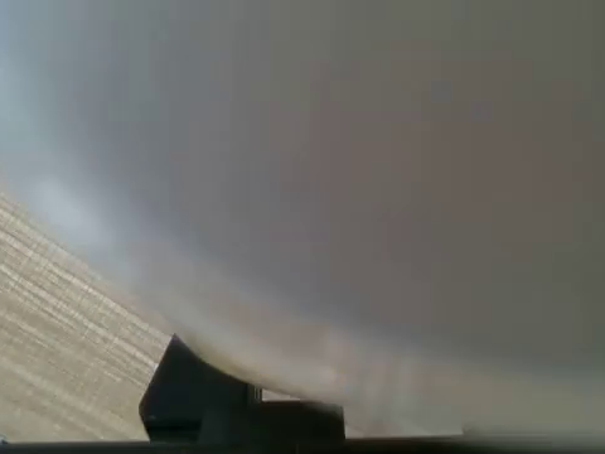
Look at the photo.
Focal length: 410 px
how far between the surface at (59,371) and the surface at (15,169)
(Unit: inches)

approximately 3.7 inches

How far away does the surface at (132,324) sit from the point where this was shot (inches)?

approximately 7.4 inches

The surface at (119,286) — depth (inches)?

approximately 7.5 inches

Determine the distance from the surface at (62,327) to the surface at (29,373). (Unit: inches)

approximately 1.0 inches

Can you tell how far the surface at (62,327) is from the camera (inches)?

approximately 7.5 inches

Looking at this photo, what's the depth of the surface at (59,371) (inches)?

approximately 7.4 inches

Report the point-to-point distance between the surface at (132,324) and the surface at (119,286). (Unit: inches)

approximately 0.7 inches

